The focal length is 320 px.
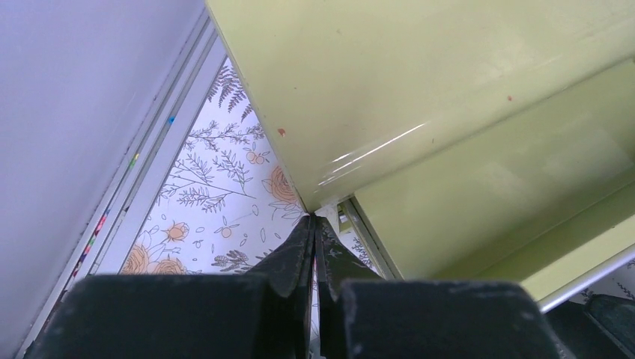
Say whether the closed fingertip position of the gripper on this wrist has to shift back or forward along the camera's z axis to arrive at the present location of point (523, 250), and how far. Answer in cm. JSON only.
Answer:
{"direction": "forward", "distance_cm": 1.9}

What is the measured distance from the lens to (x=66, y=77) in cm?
28.5

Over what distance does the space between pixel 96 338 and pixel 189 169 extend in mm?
310

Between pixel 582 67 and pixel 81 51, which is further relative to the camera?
pixel 81 51

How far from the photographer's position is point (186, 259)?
0.295 m

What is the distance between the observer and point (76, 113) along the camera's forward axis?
1.000 feet

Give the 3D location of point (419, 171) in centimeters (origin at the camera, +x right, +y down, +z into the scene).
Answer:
(5.3, -0.6, 16.9)

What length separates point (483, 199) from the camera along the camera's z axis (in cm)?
17.2

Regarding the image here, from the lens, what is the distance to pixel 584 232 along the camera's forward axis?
156 mm

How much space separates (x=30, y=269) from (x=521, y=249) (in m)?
0.419

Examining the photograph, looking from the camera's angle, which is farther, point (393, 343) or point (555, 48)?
point (555, 48)

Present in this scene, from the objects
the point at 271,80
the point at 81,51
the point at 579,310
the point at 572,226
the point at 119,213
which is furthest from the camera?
the point at 119,213

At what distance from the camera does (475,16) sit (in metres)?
0.128

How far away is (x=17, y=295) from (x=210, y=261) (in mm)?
196

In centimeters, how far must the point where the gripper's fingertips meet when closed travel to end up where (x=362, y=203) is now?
2.8

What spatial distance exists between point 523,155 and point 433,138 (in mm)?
79

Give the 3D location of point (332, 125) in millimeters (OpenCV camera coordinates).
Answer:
(5, -23, 126)

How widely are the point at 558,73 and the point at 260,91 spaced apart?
0.413ft

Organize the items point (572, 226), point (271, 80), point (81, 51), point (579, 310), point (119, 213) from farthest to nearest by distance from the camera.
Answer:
point (119, 213), point (81, 51), point (579, 310), point (572, 226), point (271, 80)

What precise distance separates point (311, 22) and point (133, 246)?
0.914 ft

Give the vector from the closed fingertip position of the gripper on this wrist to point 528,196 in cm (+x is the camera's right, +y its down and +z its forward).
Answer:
(11.7, -1.1, 2.5)

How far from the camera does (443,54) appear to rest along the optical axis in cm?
12.9

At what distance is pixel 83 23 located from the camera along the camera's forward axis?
284 millimetres

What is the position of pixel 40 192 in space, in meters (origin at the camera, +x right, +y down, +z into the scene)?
(-0.260, 0.009, 0.297)

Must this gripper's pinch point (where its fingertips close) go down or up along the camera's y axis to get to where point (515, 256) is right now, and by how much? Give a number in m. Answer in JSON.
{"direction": "down", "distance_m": 0.020}

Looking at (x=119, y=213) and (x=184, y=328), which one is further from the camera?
(x=119, y=213)

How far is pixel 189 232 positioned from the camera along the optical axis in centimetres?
30.1
